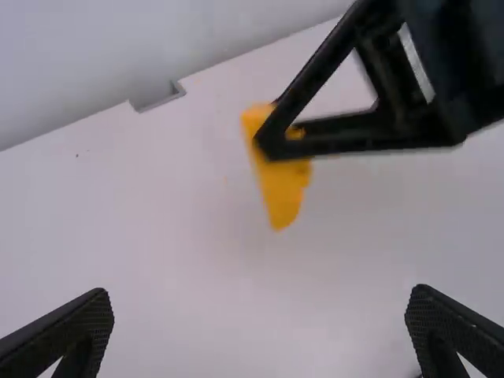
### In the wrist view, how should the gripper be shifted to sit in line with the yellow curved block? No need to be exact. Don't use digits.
twelve millimetres right; ten millimetres up

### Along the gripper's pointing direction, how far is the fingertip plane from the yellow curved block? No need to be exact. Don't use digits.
seventy-one millimetres

